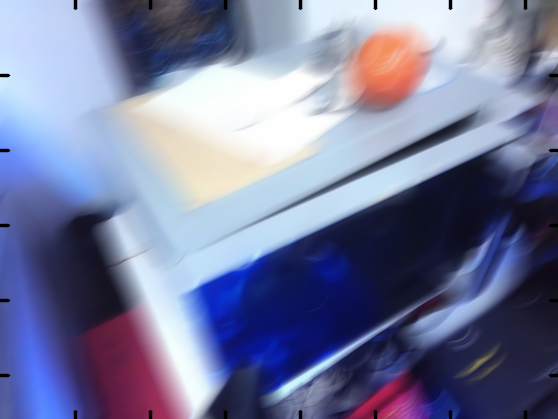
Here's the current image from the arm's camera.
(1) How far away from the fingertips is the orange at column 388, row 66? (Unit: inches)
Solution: 14.8 inches
